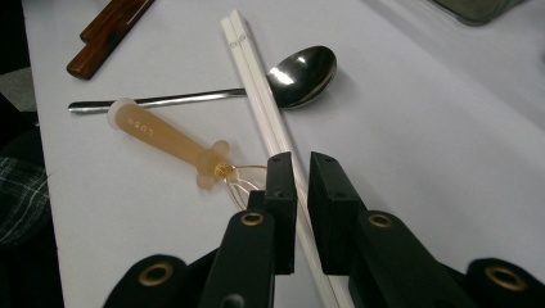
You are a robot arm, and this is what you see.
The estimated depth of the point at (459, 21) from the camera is 16.6 cm.
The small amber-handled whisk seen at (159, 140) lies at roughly 15.2 cm from the camera.
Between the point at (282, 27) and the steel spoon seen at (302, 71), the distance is 6.3 cm.
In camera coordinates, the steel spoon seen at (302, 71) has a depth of 15.0 cm.
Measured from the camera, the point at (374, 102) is 15.3 cm away.
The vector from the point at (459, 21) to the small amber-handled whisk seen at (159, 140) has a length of 18.8 cm.
